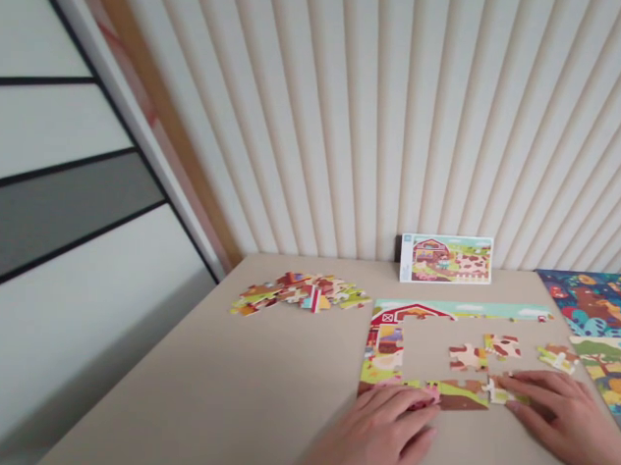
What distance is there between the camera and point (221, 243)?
689 mm

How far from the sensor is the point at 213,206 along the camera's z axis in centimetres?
64.0

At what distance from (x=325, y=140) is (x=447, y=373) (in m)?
0.468

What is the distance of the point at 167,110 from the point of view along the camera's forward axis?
21.19 inches

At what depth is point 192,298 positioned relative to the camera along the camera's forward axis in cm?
55.9

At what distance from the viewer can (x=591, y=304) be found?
395 millimetres

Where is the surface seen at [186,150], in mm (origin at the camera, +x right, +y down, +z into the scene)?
(-161, -154, 580)

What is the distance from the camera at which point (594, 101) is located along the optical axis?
340mm

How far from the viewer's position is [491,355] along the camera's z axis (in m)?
0.348

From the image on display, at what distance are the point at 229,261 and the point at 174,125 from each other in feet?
1.036

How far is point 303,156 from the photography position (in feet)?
1.728

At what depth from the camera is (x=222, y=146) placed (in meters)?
0.554

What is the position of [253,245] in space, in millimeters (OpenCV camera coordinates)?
(-98, 37, 674)

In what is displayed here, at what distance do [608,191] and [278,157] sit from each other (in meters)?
0.536

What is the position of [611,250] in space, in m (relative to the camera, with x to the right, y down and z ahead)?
(0.572, 0.033, 0.438)

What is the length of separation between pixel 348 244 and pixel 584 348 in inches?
18.62
